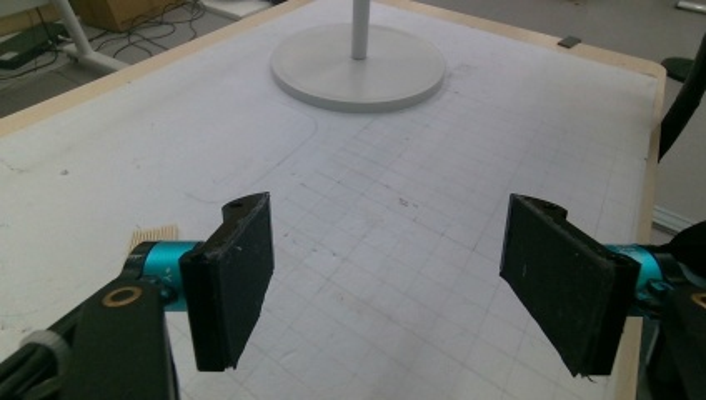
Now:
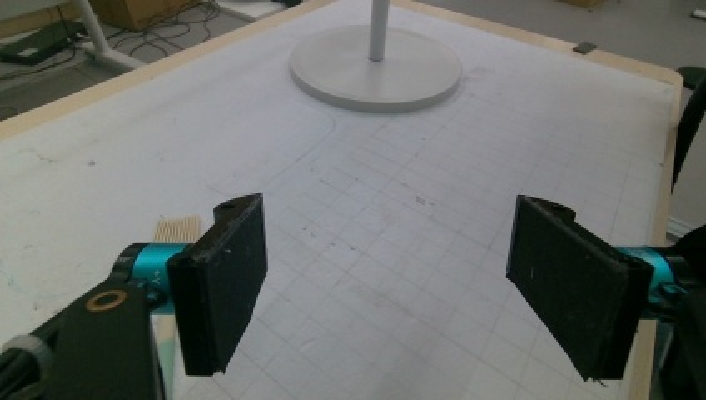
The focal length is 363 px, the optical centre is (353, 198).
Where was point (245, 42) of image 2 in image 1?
[226, 43]
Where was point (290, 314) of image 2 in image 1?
[270, 324]
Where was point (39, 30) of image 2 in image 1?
[18, 33]
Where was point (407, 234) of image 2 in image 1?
[390, 237]
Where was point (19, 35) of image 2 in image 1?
[0, 39]
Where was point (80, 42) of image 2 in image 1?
[62, 44]
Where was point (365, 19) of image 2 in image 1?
[347, 17]
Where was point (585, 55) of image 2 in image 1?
[570, 50]
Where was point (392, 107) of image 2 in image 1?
[375, 107]
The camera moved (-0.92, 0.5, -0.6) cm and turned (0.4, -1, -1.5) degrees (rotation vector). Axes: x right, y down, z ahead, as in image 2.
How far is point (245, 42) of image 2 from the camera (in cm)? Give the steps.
In image 1: (226, 43)
Lens distortion: small
Without the rotation = (226, 43) rotated by (-0.4, 1, 1.5) degrees = (237, 44)
Parallax in x = 237 - 245 = -8 px, too small to triangulate
Estimated depth: about 48.7 cm
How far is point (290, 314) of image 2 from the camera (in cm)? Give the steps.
In image 1: (270, 324)
Lens distortion: small
Without the rotation = (270, 324) rotated by (-0.4, 1, 1.5) degrees = (273, 324)
Parallax in x = 273 - 290 = -17 px
Pixels from centre = 273 - 353 = -80 px
Depth = (focal length * move right - pixels from centre * move ahead) / parallax = (363 * (-0.92) - (-80) * (-0.6)) / (-17) = (-333.96 - 48) / (-17) = -381.96 / (-17) = 22.5 cm
